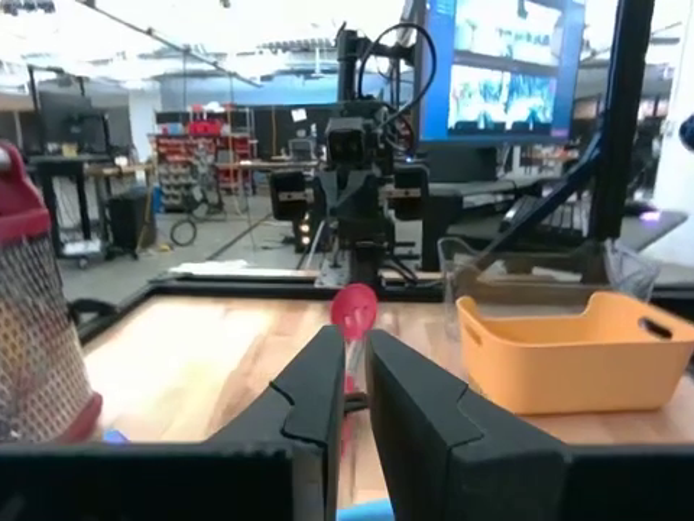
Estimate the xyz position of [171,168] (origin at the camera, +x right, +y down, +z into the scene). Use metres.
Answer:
(-1.828, -0.953, 4.735)

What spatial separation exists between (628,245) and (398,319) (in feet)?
1.237

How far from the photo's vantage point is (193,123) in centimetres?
473.1

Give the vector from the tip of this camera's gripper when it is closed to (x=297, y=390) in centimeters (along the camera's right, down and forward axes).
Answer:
(-0.9, 0.0, -3.7)

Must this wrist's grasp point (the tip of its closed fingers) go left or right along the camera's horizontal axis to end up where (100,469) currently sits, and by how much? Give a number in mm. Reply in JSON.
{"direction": "left", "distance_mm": 20}

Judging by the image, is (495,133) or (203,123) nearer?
(495,133)

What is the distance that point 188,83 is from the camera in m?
4.860

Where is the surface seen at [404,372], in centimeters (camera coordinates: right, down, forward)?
(1.0, 1.9, 8.1)

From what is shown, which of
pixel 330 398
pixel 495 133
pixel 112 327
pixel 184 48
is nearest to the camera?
pixel 330 398

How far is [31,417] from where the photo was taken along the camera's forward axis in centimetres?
35.3

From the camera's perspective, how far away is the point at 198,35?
4.665 metres

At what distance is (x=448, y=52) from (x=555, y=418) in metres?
0.747

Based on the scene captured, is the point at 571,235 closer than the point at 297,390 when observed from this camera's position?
No

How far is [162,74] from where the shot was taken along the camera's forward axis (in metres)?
4.806

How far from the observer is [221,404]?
49.4 cm

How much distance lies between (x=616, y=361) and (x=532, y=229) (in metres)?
0.360

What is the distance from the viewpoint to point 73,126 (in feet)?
12.833

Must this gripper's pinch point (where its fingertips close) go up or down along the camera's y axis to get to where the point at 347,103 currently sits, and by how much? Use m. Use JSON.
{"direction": "up", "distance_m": 0.217}

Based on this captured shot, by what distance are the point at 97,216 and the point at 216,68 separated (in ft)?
6.508

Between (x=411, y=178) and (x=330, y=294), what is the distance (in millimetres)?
317

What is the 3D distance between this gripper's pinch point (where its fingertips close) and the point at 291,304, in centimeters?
69.2

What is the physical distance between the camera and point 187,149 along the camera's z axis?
185.94 inches

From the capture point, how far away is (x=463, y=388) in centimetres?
7.6

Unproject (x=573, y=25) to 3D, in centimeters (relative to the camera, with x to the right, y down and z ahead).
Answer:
(49.1, -51.2, 105.7)

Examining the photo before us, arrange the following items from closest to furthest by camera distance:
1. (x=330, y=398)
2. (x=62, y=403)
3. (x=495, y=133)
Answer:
(x=330, y=398)
(x=62, y=403)
(x=495, y=133)

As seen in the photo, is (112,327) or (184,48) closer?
(112,327)

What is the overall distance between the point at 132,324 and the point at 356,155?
44.7 centimetres
